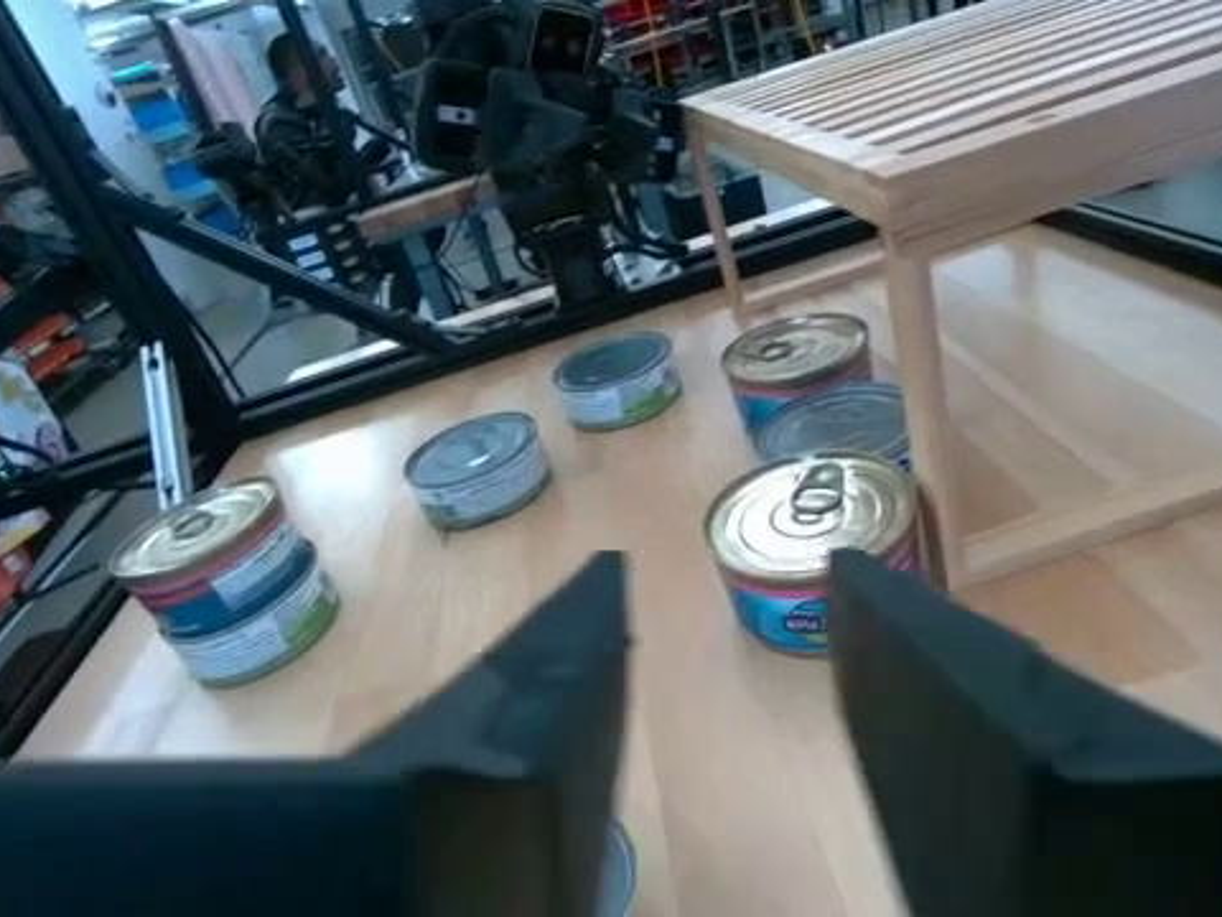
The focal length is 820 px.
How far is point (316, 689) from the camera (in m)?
0.383
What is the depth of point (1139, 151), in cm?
27.0
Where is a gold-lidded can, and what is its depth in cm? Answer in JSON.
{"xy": [800, 355], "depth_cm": 44.9}
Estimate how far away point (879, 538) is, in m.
0.304
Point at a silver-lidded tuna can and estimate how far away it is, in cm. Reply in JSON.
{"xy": [477, 472], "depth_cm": 46.9}
